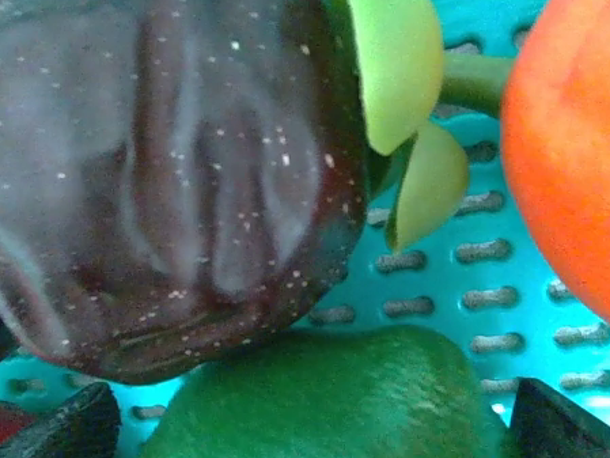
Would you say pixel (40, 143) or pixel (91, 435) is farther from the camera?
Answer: Pixel (91, 435)
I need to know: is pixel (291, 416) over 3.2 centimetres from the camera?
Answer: Yes
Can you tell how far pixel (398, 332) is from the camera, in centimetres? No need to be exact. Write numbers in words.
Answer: Eight centimetres
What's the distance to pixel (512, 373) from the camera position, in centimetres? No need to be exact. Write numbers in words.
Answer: Ten centimetres
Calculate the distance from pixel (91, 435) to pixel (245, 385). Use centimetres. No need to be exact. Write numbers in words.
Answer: Three centimetres
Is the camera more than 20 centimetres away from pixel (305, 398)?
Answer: No
